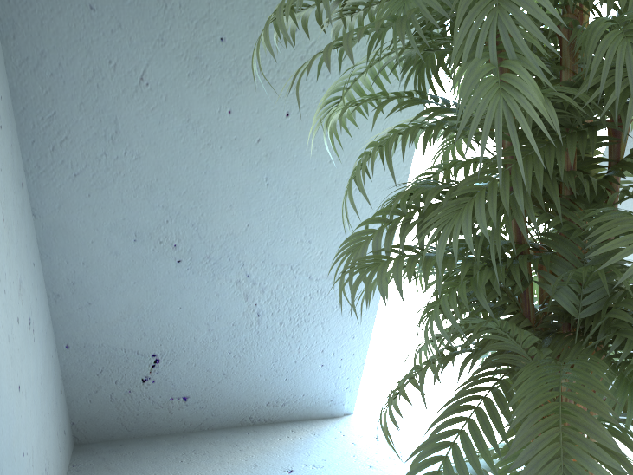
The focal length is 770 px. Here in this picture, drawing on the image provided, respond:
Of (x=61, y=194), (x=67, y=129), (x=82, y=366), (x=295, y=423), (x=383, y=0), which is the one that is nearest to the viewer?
(x=383, y=0)

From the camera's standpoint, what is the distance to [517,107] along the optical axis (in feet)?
3.07

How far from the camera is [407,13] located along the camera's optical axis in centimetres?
112

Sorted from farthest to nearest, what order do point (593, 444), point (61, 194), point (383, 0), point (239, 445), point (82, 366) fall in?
1. point (239, 445)
2. point (82, 366)
3. point (61, 194)
4. point (383, 0)
5. point (593, 444)

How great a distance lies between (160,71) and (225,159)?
0.34 m

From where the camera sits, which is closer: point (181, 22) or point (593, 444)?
point (593, 444)

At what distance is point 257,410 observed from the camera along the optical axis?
314 centimetres

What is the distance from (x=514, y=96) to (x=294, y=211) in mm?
1515

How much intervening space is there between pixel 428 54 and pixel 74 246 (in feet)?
4.59

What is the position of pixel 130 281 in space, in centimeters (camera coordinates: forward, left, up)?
(251, 60, -14)

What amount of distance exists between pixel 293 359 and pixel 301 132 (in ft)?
3.48

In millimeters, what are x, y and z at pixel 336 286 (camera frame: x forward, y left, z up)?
(2705, -71, -172)

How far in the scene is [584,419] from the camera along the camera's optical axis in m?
0.99

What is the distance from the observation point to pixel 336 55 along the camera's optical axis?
206 centimetres

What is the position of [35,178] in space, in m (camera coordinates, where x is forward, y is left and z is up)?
(2.17, 0.77, 0.16)

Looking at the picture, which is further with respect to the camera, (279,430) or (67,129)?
(279,430)

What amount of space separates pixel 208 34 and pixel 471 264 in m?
1.00

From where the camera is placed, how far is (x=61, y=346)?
2.66 meters

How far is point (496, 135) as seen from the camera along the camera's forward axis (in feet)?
3.08

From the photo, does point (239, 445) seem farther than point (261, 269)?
Yes

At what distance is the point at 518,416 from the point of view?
1.03m

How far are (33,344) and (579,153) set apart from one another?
1.59m

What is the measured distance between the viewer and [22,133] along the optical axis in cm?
206
